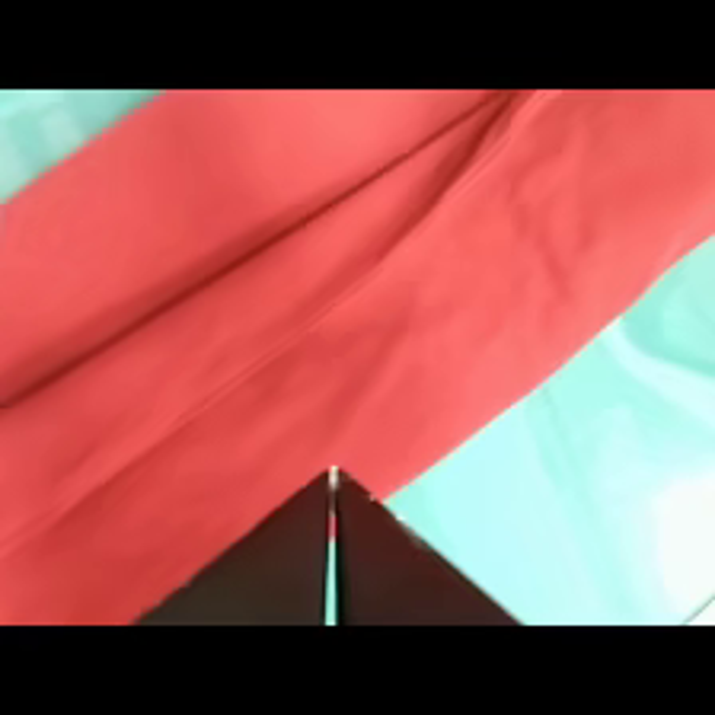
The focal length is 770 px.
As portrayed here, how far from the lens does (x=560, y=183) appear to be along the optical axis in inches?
12.22

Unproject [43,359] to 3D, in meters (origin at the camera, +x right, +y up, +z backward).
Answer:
(-0.093, 0.003, -0.247)

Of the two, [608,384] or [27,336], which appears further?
[608,384]

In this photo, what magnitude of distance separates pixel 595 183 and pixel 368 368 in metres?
0.12

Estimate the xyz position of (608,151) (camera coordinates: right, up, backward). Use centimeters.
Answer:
(11.3, 9.0, -31.5)

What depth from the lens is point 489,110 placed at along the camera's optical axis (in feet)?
0.97

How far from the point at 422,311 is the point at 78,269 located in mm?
127

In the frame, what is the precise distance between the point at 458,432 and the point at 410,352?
39mm

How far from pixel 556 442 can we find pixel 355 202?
5.37 inches

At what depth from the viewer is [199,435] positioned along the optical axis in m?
0.27

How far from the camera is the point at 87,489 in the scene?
10.10 inches

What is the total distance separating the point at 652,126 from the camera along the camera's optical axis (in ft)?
1.05

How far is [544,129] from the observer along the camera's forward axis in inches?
12.07

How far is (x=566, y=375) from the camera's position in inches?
12.86

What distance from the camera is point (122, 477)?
0.856ft

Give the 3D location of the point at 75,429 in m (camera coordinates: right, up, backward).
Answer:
(-0.085, -0.020, -0.252)

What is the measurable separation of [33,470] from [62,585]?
4.1cm

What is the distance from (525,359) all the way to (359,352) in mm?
73

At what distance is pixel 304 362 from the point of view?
283 millimetres
